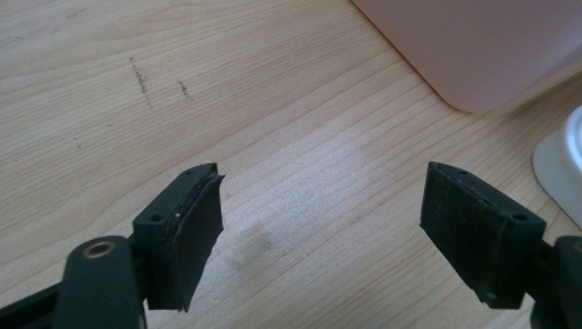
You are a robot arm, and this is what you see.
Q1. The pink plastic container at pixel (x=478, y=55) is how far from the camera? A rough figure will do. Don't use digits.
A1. Six inches

